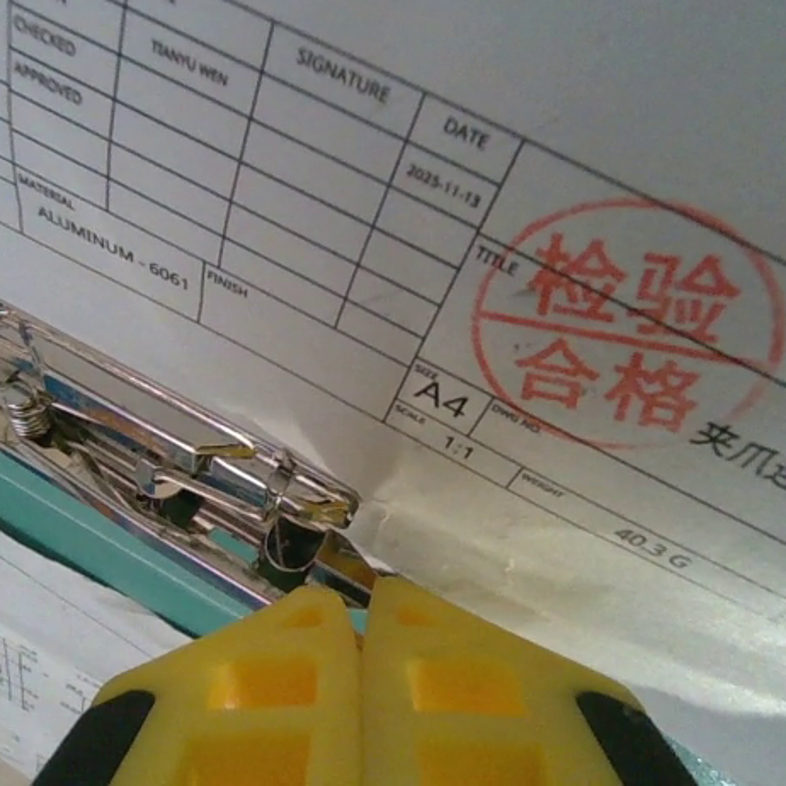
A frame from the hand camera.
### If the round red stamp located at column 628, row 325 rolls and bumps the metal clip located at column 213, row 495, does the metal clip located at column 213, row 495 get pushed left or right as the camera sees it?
left

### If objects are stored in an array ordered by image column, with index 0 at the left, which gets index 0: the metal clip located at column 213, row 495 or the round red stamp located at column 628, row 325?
the metal clip

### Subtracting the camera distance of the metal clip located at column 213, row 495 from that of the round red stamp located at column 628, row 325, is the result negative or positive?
negative

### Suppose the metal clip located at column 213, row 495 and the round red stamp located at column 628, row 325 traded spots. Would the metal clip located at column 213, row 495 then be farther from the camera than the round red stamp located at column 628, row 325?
no

